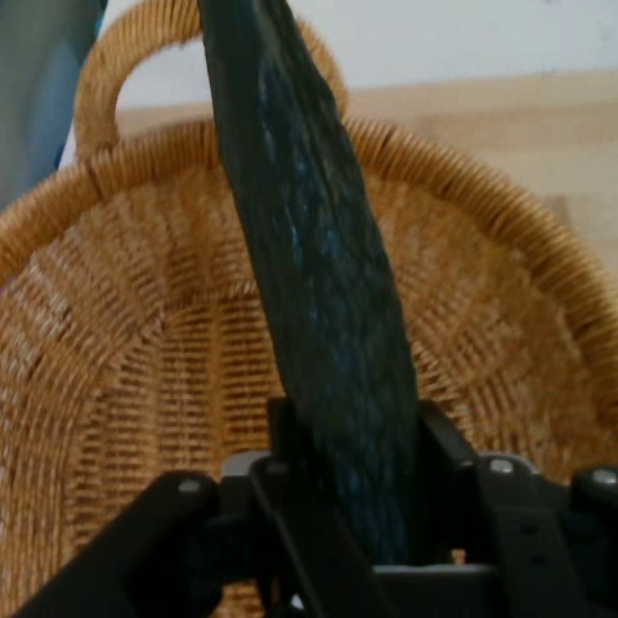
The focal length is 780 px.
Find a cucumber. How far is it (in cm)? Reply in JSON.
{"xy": [316, 258], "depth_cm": 15.5}
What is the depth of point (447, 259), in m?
0.32
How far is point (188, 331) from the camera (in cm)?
35.8
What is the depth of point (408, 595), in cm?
10.6
